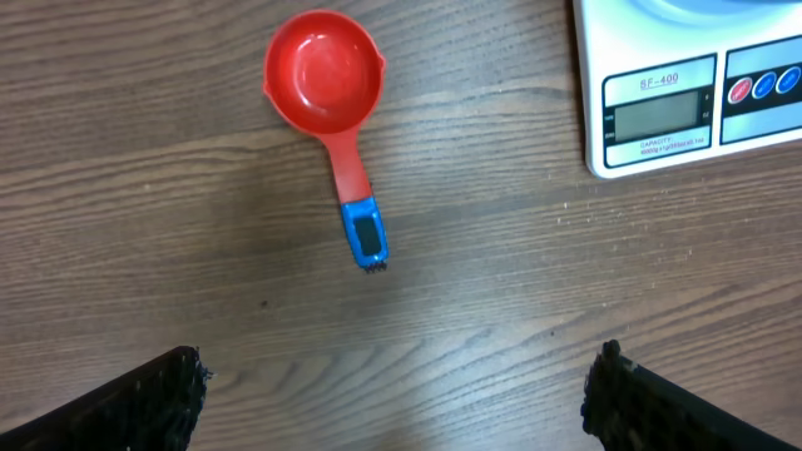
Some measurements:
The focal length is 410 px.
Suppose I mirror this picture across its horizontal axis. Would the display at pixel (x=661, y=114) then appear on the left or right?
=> right
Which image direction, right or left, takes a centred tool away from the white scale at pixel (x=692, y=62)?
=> left
